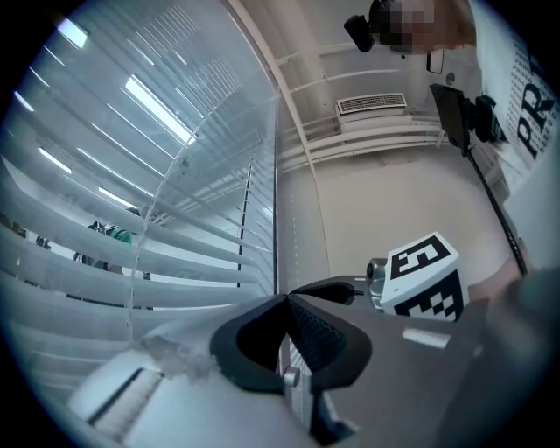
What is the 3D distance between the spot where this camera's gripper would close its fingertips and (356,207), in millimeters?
1805

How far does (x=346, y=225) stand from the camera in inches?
61.68

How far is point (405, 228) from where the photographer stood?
1253 millimetres

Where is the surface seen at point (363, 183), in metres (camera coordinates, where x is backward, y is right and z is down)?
(-1.690, 1.178, -0.616)

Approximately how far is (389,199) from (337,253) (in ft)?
3.410

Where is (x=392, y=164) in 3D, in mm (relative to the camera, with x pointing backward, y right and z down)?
(-1605, 1731, -972)

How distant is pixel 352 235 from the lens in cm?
149.4

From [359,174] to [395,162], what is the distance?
0.699 m

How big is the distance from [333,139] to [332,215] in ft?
3.268

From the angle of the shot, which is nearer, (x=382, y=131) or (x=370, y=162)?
(x=382, y=131)

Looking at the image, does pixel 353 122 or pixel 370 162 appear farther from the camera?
pixel 370 162

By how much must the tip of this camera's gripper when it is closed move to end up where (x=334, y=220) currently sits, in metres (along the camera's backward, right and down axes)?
(-1.546, 0.677, -0.127)

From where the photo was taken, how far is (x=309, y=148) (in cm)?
154.9

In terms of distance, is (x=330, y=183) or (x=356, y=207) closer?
(x=356, y=207)

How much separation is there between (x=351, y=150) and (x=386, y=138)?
566mm

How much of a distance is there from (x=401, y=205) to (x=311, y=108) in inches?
71.95

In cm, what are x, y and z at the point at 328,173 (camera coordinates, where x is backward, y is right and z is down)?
(-198.3, 74.6, -84.1)

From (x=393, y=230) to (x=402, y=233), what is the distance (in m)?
0.127

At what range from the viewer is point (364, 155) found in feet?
6.120

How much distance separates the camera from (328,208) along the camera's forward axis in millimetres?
1752

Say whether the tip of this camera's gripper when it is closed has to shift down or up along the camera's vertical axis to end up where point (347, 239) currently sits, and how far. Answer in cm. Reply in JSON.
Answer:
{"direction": "down", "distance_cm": 11.2}

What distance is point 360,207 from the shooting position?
1585 millimetres

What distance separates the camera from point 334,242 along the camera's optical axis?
154.3 cm

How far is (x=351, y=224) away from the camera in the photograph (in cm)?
155.0
